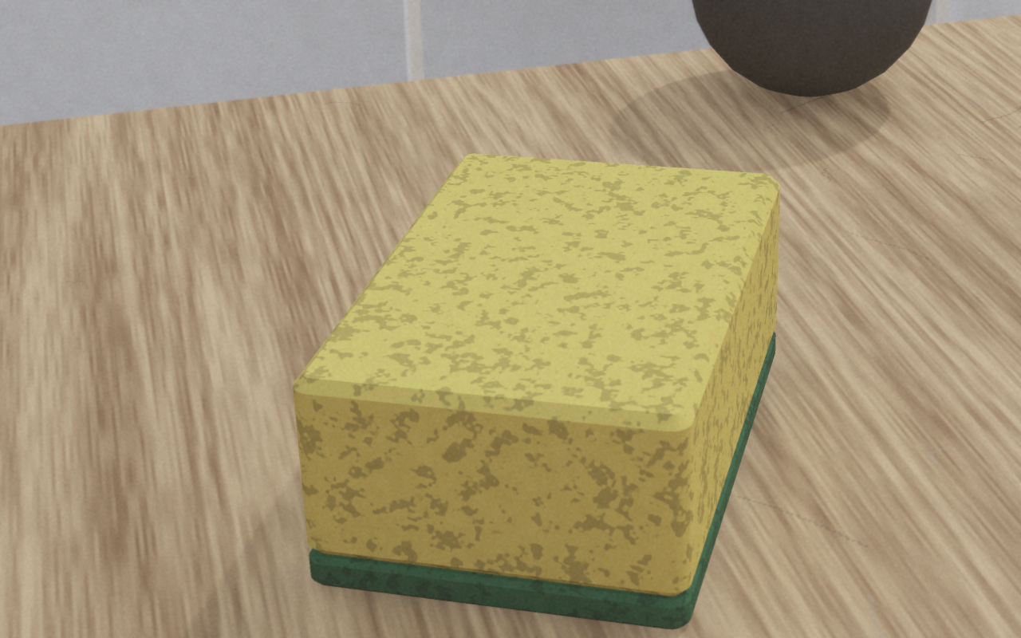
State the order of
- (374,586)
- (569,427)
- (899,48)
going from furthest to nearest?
(899,48) > (374,586) > (569,427)

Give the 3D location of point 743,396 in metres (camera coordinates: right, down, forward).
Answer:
(0.044, 0.015, 0.373)

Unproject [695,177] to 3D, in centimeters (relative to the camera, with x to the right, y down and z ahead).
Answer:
(3.7, -2.8, 39.9)

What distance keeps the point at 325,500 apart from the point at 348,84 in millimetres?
2545

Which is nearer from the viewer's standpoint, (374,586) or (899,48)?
(374,586)

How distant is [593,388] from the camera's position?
32.3 centimetres

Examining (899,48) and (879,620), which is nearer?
(879,620)

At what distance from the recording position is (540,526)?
32.8 centimetres

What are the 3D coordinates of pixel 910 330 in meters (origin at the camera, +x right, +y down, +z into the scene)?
(0.085, 0.002, 0.425)

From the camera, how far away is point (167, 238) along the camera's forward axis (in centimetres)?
48.1

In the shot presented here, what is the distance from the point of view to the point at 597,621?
33.5 cm

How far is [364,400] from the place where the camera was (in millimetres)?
326

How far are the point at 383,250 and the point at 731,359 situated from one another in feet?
0.456

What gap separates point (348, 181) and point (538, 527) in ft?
0.653

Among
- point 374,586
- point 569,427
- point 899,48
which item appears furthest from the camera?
point 899,48

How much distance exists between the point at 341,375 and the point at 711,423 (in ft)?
0.206

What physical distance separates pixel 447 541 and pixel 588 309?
0.048 meters

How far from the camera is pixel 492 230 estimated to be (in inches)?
14.94

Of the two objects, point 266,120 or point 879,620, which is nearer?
point 879,620

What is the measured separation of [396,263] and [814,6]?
188 mm

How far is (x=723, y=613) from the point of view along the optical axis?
0.335 meters

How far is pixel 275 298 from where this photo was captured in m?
0.450

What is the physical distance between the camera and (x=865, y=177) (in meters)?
0.500
